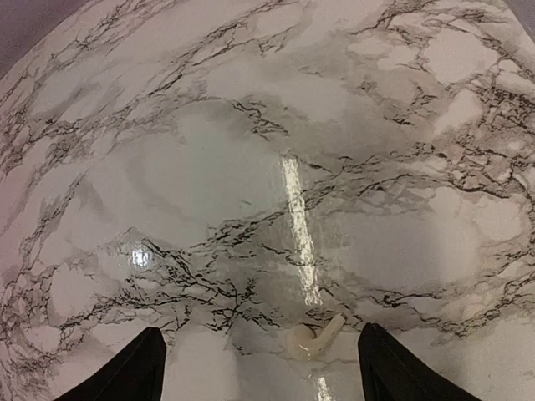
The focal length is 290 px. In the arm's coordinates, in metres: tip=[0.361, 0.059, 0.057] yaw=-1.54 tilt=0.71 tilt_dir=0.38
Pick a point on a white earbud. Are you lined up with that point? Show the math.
White earbud: pixel (303, 346)
Where the gripper would land if lowered vertically: (289, 317)
Offset right in the image ≈ 0.008 m
Offset up in the image ≈ -0.015 m
Image right, in the arm's axes = (cos(yaw), sin(yaw)) = (cos(-1.54), sin(-1.54)) = (0.031, -1.000)
Image up, in the arm's axes = (-sin(yaw), cos(yaw)) = (1.000, 0.031)
Move = offset right × image right + offset up × image up = 0.008 × (0.031, -1.000) + (-0.015) × (1.000, 0.031) = (-0.015, -0.008) m
New position = tip + move = (0.361, 0.059) + (-0.015, -0.008) = (0.346, 0.051) m
Length of the move = √((-0.015)² + (-0.008)²) = 0.017 m
Lined up (within 0.02 m)? 0.017 < 0.02, so yes
